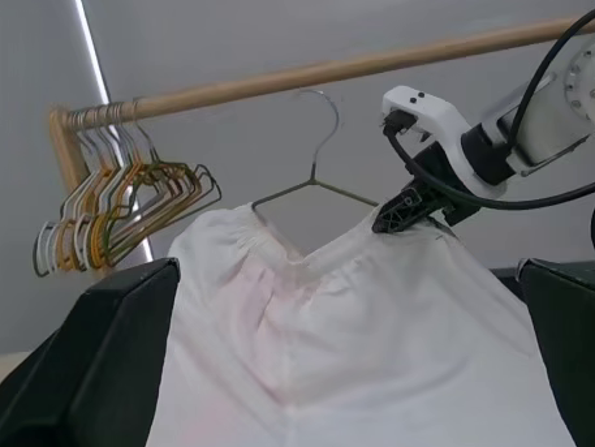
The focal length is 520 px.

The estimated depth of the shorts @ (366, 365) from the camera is four hundred fifty-seven millimetres.
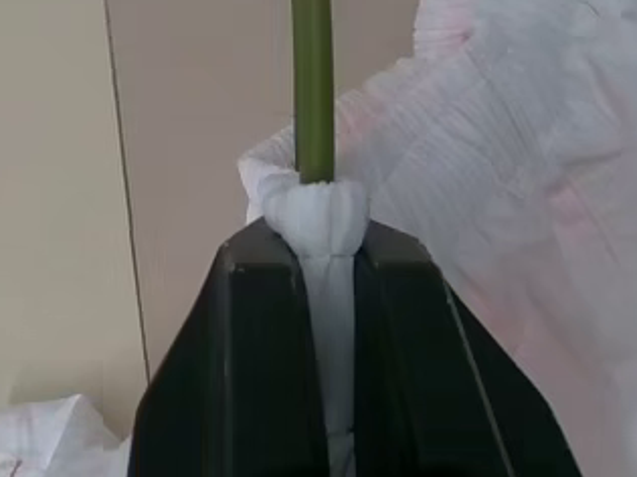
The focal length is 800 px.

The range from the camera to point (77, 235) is three hundred twenty-nine millimetres.
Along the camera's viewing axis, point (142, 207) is three hundred sixteen millimetres out.
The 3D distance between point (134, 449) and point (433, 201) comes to sixty-eight millimetres.
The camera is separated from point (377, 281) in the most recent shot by seventy-five millimetres.
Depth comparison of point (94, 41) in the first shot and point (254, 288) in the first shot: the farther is point (94, 41) in the first shot.
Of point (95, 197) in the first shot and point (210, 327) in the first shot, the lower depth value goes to point (210, 327) in the first shot.
